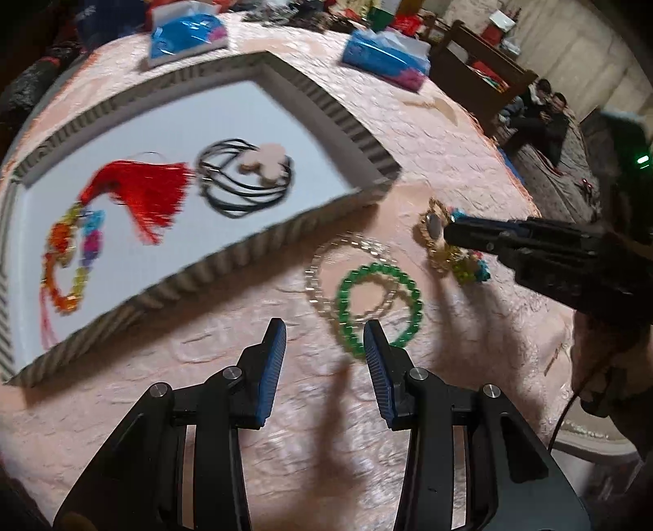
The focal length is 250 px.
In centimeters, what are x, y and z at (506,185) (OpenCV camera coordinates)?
(25.5, -11.4, 26.7)

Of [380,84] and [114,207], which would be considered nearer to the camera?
[114,207]

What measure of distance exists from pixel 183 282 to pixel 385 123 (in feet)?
0.84

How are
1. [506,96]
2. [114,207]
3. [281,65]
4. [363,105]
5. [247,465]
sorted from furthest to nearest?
1. [506,96]
2. [363,105]
3. [281,65]
4. [114,207]
5. [247,465]

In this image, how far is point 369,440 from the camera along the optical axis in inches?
4.92

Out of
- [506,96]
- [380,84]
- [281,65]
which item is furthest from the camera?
[506,96]

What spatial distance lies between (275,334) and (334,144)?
0.534 feet

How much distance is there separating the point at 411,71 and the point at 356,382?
0.40 meters

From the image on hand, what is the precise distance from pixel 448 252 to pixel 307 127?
0.540 ft

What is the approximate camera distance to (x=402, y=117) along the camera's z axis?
25.9cm

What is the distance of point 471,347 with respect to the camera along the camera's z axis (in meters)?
0.16

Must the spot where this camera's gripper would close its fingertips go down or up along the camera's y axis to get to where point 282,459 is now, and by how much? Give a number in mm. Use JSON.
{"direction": "down", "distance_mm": 74}

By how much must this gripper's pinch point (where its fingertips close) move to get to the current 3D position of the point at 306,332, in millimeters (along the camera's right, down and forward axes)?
(-9, 3, 12)

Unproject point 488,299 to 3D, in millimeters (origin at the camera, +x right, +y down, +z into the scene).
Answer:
(144, 28, 184)

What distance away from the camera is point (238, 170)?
6.80 inches

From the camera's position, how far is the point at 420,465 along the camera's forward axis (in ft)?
0.14

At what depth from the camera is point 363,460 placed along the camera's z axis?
4.69 inches

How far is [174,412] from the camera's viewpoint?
6.2 cm

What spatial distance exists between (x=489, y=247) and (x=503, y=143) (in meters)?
2.46

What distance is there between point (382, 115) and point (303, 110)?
0.10 meters

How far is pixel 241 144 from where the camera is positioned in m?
0.18

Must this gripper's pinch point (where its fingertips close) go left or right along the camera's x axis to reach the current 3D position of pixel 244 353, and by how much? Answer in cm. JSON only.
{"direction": "left", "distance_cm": 3.1}

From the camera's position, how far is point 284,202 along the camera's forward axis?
0.17 metres

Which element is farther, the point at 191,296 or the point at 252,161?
the point at 252,161

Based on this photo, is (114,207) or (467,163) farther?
(467,163)

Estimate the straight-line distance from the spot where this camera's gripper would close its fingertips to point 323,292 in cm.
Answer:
3.1

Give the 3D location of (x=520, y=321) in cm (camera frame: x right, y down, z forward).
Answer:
(19.2, 5.3, 18.5)
